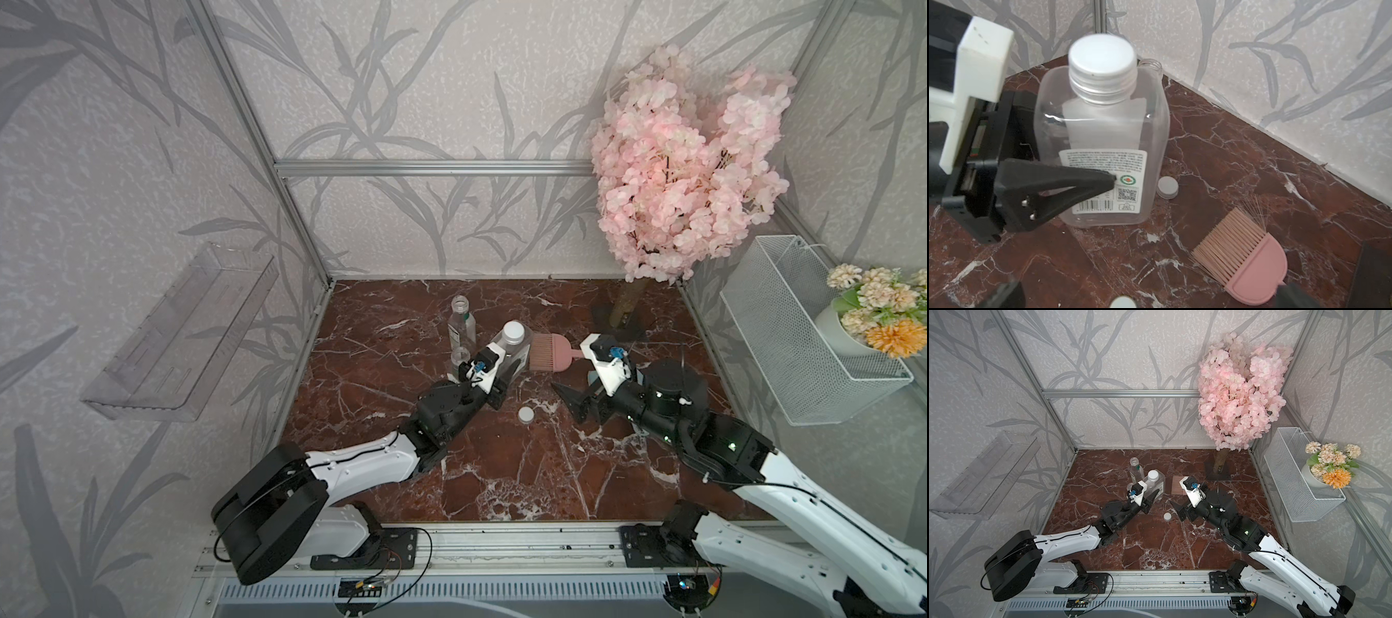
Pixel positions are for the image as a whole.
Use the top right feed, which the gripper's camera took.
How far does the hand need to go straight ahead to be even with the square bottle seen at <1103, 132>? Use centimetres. around 8.9 cm
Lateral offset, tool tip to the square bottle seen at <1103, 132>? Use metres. left 0.028 m
